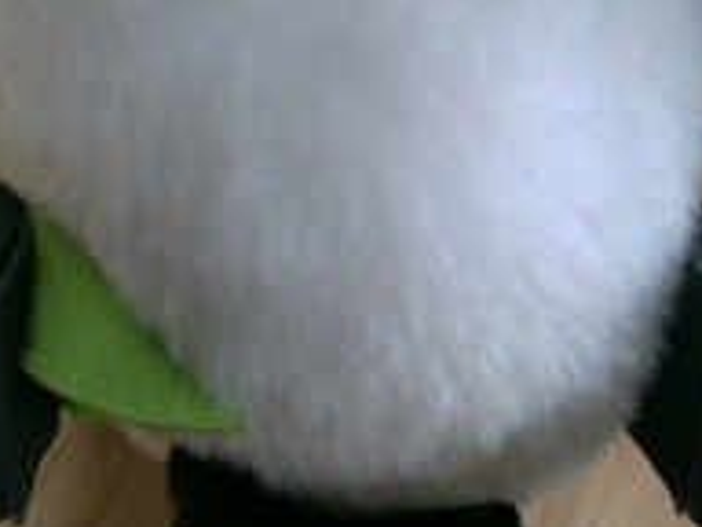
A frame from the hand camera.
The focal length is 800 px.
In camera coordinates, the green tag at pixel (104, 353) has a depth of 7.2 centimeters.
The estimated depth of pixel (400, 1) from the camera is 7.1 centimeters.
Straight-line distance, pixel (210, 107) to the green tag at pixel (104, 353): 2.5 centimeters.
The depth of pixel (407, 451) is 7.9 centimeters.
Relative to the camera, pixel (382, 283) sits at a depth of 7.4 centimeters.
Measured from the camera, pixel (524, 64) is 7.5 centimeters away.
